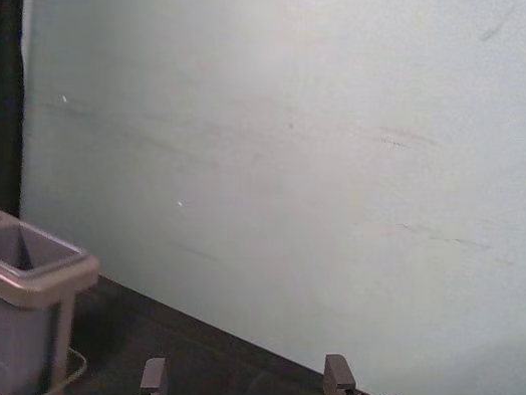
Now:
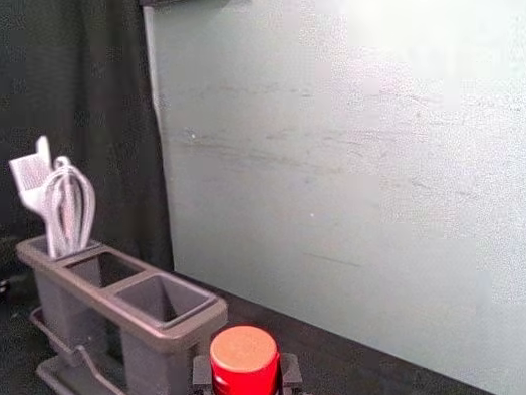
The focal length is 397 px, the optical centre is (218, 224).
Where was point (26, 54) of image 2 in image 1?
out of view
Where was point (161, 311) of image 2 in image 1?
[14, 262]
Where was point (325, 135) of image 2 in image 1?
[205, 126]
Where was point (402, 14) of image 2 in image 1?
[291, 29]
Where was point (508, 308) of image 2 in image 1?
[334, 307]
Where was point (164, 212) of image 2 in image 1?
[15, 177]
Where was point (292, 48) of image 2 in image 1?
[187, 33]
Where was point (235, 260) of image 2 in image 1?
[91, 241]
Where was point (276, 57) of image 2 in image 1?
[169, 37]
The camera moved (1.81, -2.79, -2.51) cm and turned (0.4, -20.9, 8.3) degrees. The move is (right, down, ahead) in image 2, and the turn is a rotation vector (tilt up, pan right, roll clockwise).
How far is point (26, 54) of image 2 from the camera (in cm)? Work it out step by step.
Same point in image 1: out of view, so can't triangulate
Estimated depth ≈ 83.3 cm
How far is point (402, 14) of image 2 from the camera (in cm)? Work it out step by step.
Same point in image 1: (291, 29)
Lens distortion: small
Corrected for the turn = (291, 29) rotated by (-0.4, 20.9, -8.3) degrees = (423, -14)
Disparity in y = -14 - 14 = -28 px
Pixels from centre = -14 - 224 = -238 px
Depth = (focal length × move down - pixels from centre × move ahead) / disparity = (397 × (-2.79) - (-238) × (-2.51)) / (-28) = (-1107.63 - 597.38) / (-28) = -1705.01 / (-28) = 60.9 cm
